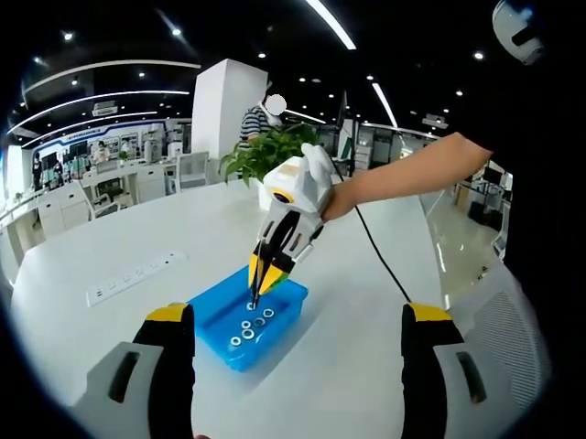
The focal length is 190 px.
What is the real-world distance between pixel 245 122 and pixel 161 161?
6.235 feet

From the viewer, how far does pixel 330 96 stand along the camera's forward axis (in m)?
4.40

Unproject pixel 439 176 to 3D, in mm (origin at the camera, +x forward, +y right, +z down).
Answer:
(214, 202, -62)

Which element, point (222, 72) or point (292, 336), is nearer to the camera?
point (292, 336)

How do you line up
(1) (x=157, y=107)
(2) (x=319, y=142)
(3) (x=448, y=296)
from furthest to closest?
1. (1) (x=157, y=107)
2. (3) (x=448, y=296)
3. (2) (x=319, y=142)

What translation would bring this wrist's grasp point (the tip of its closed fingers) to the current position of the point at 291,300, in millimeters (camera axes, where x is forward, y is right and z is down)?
(192, -13, 78)

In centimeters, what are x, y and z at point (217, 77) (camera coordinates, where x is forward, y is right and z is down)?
(242.3, -135.5, -243.1)

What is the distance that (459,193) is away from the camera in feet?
12.59

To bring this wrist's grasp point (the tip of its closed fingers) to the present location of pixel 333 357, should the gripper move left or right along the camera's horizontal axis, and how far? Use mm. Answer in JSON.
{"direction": "right", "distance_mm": 49}

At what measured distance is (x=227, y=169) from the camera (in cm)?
60.1

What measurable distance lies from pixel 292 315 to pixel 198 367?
165mm

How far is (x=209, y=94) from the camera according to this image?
2611mm

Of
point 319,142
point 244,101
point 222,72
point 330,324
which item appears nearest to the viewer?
point 330,324

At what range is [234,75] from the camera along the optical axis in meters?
2.49

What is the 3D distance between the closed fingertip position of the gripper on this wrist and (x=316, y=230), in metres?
0.14

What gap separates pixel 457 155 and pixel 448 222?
13.044 feet

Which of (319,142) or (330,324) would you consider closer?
(330,324)

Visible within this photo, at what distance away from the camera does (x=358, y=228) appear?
2.156 feet

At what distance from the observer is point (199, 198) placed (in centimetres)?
84.8

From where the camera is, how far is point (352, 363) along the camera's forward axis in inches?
8.25

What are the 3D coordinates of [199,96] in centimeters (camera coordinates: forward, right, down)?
(275.5, -184.4, -232.7)

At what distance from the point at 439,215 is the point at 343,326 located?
4271mm

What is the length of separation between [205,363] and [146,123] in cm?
658.3

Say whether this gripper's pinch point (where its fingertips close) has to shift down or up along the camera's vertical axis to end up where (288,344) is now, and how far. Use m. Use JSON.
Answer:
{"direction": "down", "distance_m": 0.124}

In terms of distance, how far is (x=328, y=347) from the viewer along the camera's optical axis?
0.24m

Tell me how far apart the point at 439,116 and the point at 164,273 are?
6427 mm

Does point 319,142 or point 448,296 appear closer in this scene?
point 319,142
